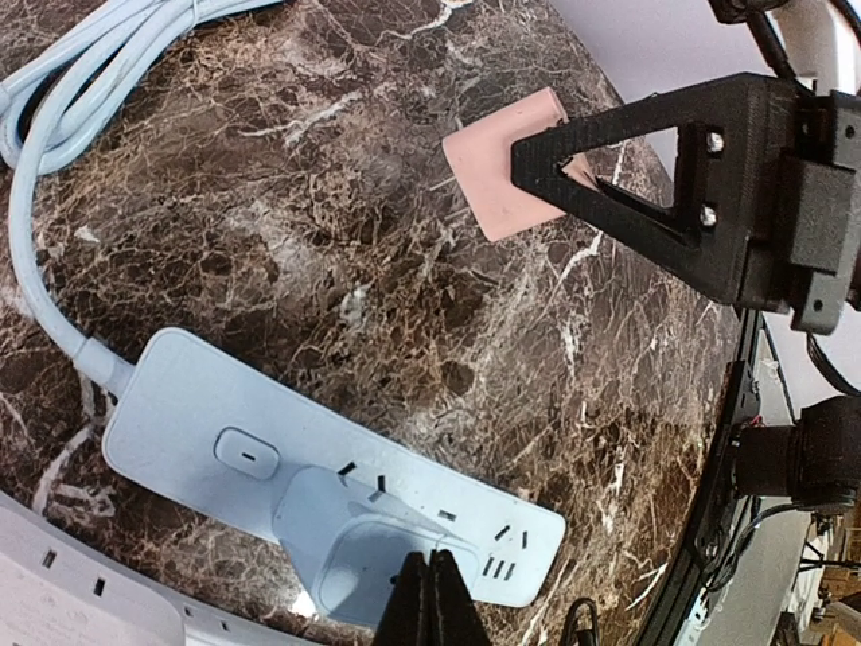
Is the gripper more to the left than the white power strip at [63, 592] is?
No.

Estimate the distance between the camera and the white power strip at [63, 592]. Answer in cm.
6.3 cm.

